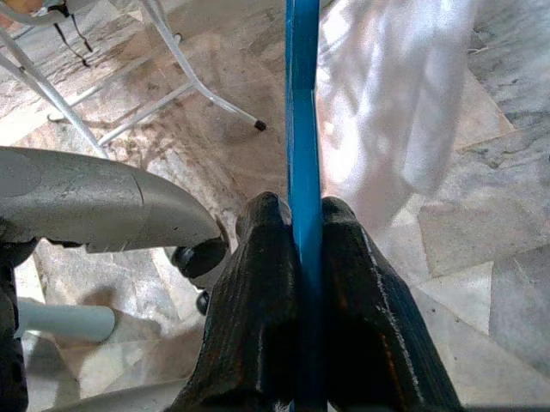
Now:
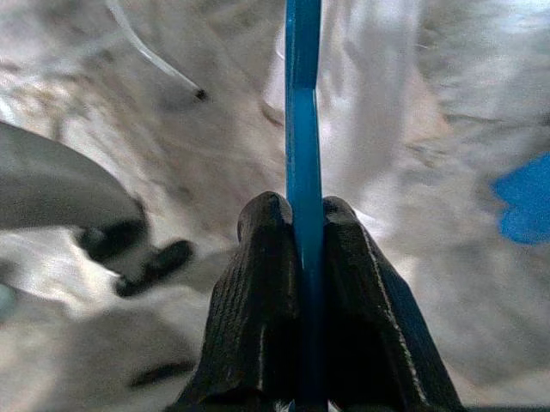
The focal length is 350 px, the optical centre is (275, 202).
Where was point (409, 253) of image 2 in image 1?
[485, 258]
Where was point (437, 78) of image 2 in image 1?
[493, 78]
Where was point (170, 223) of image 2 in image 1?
hidden
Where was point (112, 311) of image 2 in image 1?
[195, 327]
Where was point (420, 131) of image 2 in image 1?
[481, 134]
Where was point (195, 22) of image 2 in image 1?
[249, 63]
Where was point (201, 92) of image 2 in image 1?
[259, 123]
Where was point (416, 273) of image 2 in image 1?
[495, 277]
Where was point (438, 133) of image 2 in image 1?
[501, 133]
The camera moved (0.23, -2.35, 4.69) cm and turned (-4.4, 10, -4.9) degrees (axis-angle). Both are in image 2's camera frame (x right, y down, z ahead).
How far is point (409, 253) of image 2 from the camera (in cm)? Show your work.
In image 1: (485, 258)
Lens distortion: small
With the camera's turn undone = (485, 258) rotated by (4.4, -10, 4.9) degrees = (404, 241)
Disparity in y = 241 − 253 = -12 px
Pixels from centre = 241 − 202 = 39 px
Depth = (focal length × move down − pixels from centre × move ahead) / disparity = (350 × (-2.35) − 39 × 4.69) / (-12) = (-822.5 − 182.91) / (-12) = -1005.41 / (-12) = 83.8 cm
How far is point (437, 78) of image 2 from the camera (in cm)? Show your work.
In image 1: (493, 78)
Lens distortion: small
With the camera's turn undone = (493, 78) rotated by (4.4, -10, 4.9) degrees = (430, 75)
Disparity in x = 430 − 437 = -7 px, too small to triangulate
Estimated depth ≈ 103.0 cm
